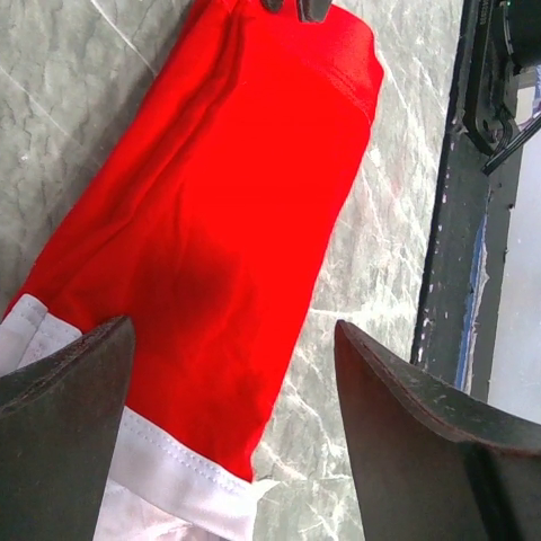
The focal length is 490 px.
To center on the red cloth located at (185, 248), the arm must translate left.
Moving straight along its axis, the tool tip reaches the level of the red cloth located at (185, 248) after 1.1 inches.
